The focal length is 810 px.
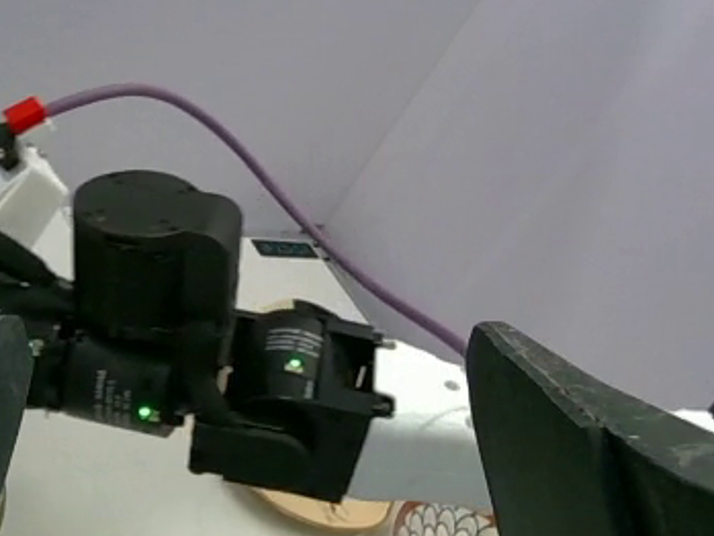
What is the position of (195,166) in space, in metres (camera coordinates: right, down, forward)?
(-0.205, -0.128, 0.997)

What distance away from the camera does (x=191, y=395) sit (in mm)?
345

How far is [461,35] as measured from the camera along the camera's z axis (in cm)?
106.3

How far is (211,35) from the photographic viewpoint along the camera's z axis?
86.3cm

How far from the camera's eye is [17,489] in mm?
607

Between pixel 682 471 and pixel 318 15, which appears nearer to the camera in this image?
pixel 682 471

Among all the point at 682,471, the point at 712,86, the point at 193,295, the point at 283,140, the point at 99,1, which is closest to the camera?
the point at 682,471

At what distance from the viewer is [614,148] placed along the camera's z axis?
0.92m

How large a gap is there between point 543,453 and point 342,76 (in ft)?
3.10

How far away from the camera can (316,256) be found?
1138 mm

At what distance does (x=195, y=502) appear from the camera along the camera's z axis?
0.70 m

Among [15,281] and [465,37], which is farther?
[465,37]

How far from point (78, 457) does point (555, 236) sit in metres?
0.59

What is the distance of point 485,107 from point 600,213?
207 mm

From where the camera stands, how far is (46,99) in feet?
2.64

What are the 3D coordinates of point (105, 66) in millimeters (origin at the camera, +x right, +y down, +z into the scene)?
(-265, -212, 818)

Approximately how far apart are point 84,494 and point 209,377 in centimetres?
36.0

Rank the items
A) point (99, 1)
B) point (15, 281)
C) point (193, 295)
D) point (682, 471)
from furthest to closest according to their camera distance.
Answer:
point (99, 1) → point (15, 281) → point (193, 295) → point (682, 471)

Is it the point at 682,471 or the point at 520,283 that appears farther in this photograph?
the point at 520,283

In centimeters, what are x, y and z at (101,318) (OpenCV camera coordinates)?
(-10.8, 2.1, 33.1)

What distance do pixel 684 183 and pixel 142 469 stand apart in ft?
2.02

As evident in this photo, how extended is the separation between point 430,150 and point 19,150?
76.2cm

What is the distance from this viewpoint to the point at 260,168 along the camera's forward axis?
3.375 ft
